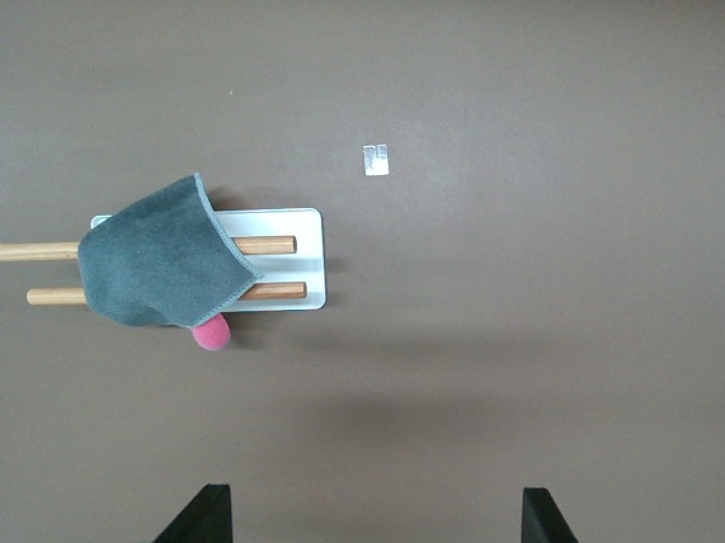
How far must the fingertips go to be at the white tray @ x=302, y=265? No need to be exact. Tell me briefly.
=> Around 390 millimeters, I'd say.
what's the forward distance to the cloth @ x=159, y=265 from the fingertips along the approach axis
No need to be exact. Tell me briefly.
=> 231 millimeters.
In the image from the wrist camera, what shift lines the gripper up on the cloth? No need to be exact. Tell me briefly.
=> The move is 189 millimeters left and 77 millimeters up.
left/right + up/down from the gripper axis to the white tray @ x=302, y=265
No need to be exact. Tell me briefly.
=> You'd move 105 millimeters left and 77 millimeters up.
